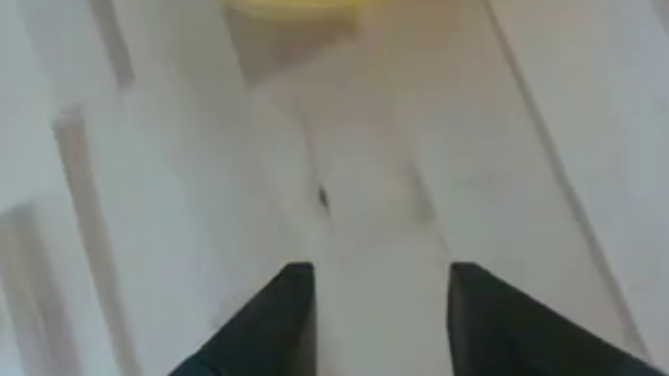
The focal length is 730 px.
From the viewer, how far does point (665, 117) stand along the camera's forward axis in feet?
0.720

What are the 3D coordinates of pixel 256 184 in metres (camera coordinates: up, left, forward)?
(0.001, 0.029, 0.263)

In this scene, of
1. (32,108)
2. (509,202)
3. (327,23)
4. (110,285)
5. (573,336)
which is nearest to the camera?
(573,336)

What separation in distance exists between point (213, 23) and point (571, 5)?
129 millimetres

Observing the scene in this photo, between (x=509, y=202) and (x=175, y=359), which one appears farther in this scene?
(x=175, y=359)

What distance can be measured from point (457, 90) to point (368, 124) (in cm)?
3.2

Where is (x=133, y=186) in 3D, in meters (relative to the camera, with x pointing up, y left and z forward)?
(0.001, 0.078, 0.281)

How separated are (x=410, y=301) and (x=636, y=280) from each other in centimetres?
6.9

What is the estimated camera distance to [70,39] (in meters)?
0.298

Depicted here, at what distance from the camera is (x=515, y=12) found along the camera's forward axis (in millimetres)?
237

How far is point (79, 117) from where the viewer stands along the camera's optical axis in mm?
293

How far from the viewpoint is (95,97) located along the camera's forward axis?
29.1cm

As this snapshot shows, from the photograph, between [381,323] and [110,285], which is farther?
[110,285]

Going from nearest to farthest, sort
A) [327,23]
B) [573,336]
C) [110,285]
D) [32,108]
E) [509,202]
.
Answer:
1. [573,336]
2. [509,202]
3. [327,23]
4. [110,285]
5. [32,108]

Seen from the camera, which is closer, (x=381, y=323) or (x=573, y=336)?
(x=573, y=336)

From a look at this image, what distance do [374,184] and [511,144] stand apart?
4.7 centimetres

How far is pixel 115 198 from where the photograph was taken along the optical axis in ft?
0.928

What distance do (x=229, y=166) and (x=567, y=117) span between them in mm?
119

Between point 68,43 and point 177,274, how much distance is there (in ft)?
0.361

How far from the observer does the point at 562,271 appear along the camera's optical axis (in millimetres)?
225

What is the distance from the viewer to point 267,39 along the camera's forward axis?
0.877 feet

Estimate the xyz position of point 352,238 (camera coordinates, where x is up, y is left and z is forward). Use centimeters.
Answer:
(-1.7, -0.6, 24.9)

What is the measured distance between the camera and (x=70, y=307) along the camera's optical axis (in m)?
0.285
